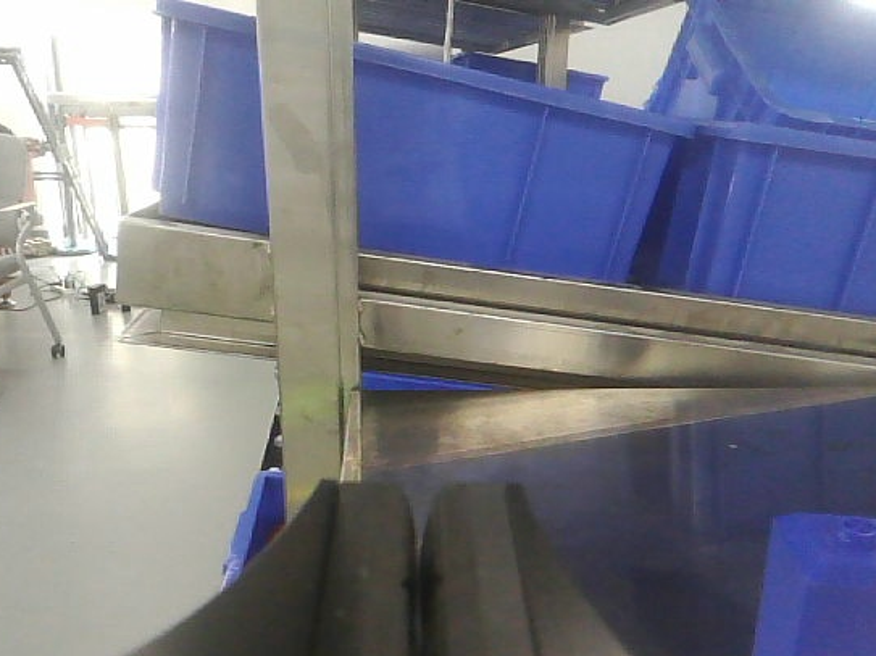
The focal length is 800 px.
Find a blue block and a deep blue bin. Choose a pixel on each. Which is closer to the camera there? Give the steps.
Blue block: pixel (842, 632), depth ≈ 26.2 cm
Deep blue bin: pixel (786, 216), depth ≈ 68.3 cm
Comparison: 26.2 < 68.3
Closer to the camera: blue block
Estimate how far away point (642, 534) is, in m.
0.41
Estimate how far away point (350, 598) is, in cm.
8.4
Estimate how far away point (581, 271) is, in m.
0.74
